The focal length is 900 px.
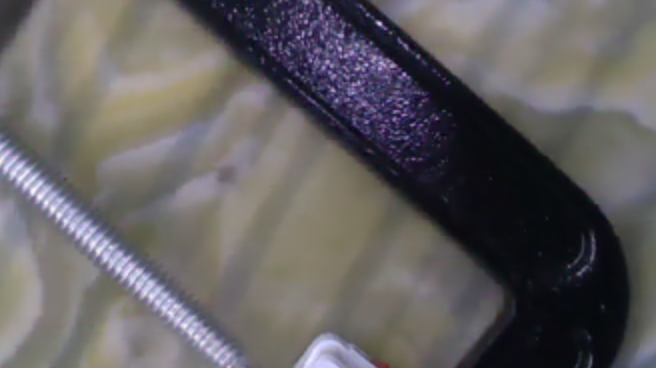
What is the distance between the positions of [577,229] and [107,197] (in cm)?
16.8

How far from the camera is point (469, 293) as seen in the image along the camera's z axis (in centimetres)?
32.4

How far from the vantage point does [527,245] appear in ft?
1.014

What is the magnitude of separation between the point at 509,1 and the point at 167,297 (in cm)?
16.1

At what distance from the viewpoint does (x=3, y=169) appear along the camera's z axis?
0.323 meters

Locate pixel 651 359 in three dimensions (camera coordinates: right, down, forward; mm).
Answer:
(116, 63, 321)

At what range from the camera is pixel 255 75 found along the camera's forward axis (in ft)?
1.078

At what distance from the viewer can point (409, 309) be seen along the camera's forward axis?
32.5 centimetres

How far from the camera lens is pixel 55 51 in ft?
1.090

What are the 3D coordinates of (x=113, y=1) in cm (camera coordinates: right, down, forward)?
(-7.8, -6.6, 33.1)

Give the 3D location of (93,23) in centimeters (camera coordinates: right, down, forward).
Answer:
(-8.5, -5.8, 33.2)

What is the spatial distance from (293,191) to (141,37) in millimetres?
78

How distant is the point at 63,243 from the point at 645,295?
0.691 feet

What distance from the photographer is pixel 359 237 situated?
327 mm

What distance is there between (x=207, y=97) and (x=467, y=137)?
0.312 feet

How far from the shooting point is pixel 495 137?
31.0 centimetres

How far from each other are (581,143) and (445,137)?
5.2 cm

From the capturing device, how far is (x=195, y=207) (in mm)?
330
